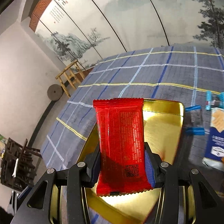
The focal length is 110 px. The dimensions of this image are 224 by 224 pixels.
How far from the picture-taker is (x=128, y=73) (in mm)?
386

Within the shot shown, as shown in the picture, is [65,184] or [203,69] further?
[203,69]

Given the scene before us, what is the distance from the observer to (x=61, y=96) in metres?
2.83

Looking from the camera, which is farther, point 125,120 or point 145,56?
point 145,56

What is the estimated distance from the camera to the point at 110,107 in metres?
0.13

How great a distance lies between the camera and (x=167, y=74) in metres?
0.28

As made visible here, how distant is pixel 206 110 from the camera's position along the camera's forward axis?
15.9 centimetres

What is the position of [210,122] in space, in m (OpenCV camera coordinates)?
(0.194, 0.019, 0.141)

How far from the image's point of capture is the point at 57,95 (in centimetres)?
276.4

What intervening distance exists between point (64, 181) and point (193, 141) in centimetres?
20.5

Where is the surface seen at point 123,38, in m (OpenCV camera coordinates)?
(0.101, -0.788, 0.934)

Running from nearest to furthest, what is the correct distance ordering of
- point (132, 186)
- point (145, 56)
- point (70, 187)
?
point (70, 187), point (132, 186), point (145, 56)

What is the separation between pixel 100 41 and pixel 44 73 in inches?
86.73

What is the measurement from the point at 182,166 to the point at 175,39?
100.3 cm

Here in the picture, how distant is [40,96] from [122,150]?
3.20 m

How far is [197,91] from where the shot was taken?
19.3cm

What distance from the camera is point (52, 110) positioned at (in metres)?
2.69
